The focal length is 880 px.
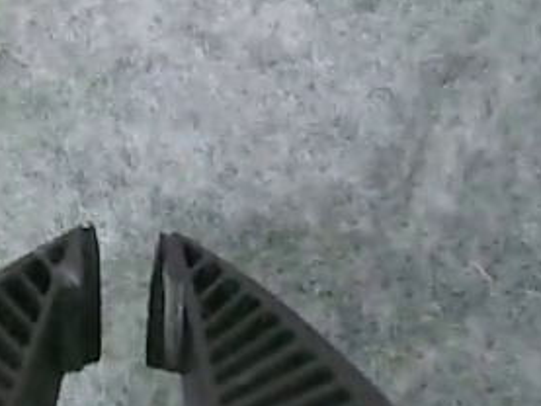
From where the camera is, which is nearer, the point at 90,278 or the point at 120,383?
the point at 90,278

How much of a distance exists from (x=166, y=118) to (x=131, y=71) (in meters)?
0.011

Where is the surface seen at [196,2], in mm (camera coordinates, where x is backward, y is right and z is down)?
(-168, -14, -39)

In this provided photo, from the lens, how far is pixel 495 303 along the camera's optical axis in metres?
0.164

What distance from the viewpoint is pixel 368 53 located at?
17.2cm

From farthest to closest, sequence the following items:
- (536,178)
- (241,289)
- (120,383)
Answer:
(536,178)
(120,383)
(241,289)

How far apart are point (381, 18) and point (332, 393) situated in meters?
0.094

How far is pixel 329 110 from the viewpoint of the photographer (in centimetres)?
16.8

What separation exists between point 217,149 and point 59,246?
48 millimetres

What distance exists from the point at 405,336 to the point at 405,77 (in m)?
0.049

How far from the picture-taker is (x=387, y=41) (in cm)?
17.3

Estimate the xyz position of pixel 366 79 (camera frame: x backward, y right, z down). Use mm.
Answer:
(-170, 18, -24)

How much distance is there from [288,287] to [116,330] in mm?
31

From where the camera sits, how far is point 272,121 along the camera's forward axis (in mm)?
165

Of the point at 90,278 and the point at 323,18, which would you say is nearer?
the point at 90,278

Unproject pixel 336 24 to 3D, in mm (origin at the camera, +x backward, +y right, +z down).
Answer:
(-172, 13, -35)

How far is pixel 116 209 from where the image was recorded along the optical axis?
15.6 cm

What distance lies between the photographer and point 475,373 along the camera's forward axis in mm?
161

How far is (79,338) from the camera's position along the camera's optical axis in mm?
117

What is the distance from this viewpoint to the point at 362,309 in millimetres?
160

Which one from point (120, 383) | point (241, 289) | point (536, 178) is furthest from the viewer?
point (536, 178)

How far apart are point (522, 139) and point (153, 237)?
0.236 feet
